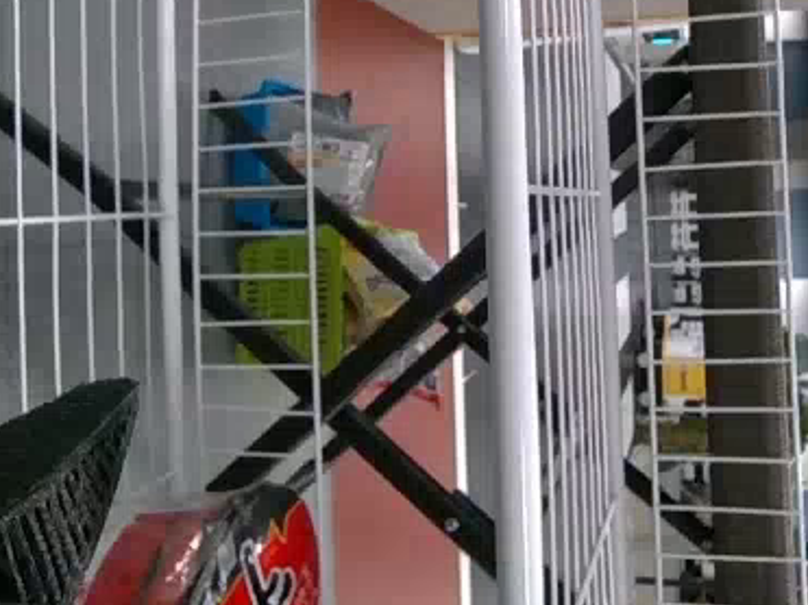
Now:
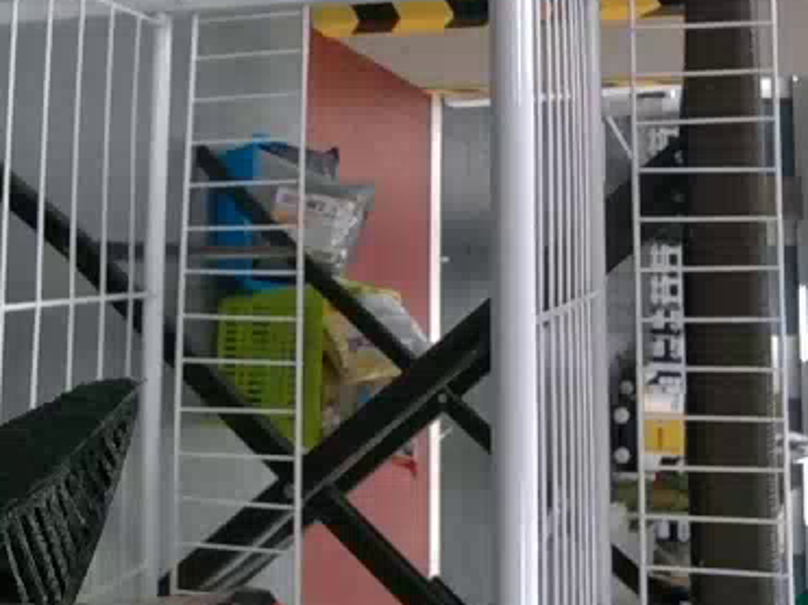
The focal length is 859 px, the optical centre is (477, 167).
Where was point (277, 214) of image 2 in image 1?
[293, 159]
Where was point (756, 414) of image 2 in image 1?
[762, 307]
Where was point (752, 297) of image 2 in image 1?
[756, 191]
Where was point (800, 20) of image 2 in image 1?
out of view
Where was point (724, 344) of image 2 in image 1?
[728, 239]
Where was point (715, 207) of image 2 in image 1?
[717, 104]
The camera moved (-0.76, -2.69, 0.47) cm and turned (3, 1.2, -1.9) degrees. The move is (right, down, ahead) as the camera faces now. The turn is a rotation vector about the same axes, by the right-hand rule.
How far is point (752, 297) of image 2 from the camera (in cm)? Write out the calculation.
Match in image 1: (756, 191)
Lens distortion: small
Without the rotation = (756, 191) rotated by (-3, -1.2, 1.9) degrees = (735, 245)
Disparity in y = 245 - 297 = -52 px
Pixels from centre = 245 - 167 = 78 px
Depth = (focal length * move down - pixels from centre * move ahead) / disparity = (859 * (-2.69) - 78 * 0.47) / (-52) = (-2310.71 - 36.66) / (-52) = -2347.37 / (-52) = 45.1 cm
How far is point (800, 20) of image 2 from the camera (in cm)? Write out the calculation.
Match in image 1: out of view, so can't triangulate
Estimated depth ~ 157.7 cm
